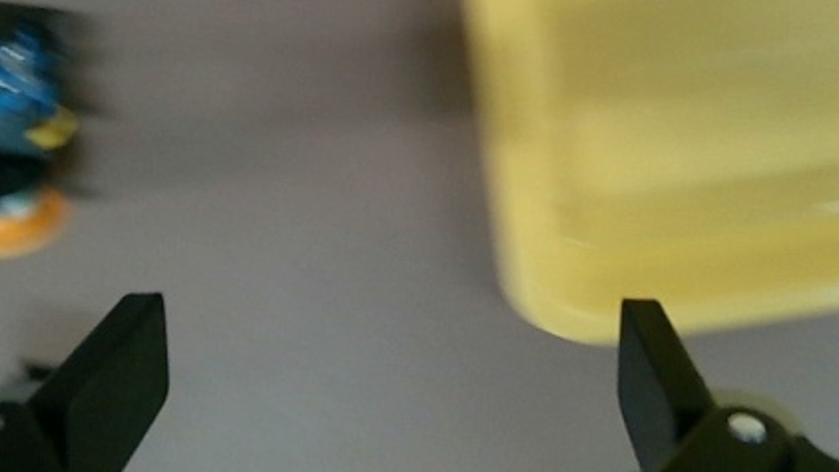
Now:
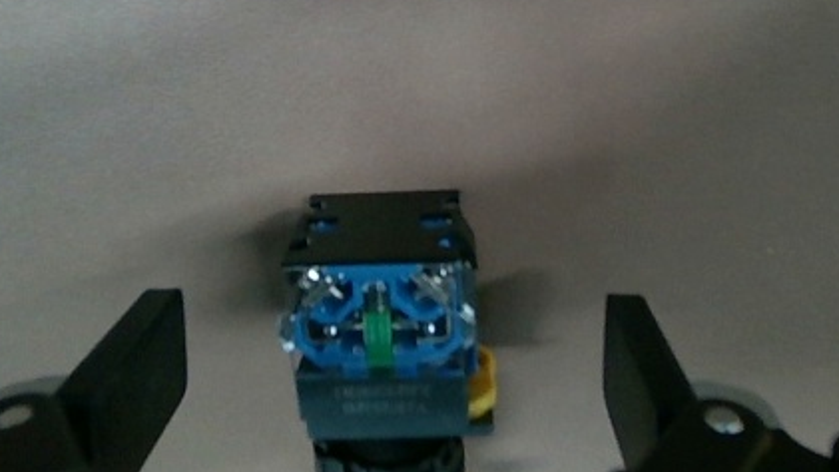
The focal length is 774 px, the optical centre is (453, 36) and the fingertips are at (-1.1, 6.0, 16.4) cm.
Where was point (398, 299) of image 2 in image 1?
out of view
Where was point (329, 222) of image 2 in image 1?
out of view
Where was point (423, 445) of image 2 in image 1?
[7, 159]
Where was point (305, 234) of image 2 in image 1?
out of view
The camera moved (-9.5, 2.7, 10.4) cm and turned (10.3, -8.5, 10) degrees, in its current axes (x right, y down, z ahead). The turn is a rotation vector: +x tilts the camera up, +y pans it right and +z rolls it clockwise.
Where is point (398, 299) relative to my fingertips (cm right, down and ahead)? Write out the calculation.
Match in image 1: out of view, so can't triangulate
Depth ≈ 13.7 cm
Right of the camera = (x - centre x) * depth / focal length = (398 - 453) * 13.7 / 774 = -1.0 cm
Down from the camera = (y - centre y) * depth / focal length = (299 - 36) * 13.7 / 774 = 4.7 cm
From the fingertips = (right, down, depth) - fingertips = (-1.0, 4.7, 13.7) - (-1.1, 6.0, 16.4) = (0.1, -1.3, -2.7) cm
Between the fingers? maybe
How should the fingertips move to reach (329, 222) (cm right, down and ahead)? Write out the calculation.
Match in image 1: out of view, so can't triangulate
Depth ≈ 15.3 cm
Right of the camera = (x - centre x) * depth / focal length = (329 - 453) * 15.3 / 774 = -2.5 cm
Down from the camera = (y - centre y) * depth / focal length = (222 - 36) * 15.3 / 774 = 3.7 cm
From the fingertips = (right, down, depth) - fingertips = (-2.5, 3.7, 15.3) - (-1.1, 6.0, 16.4) = (-1.4, -2.3, -1.1) cm
Between the fingers? no
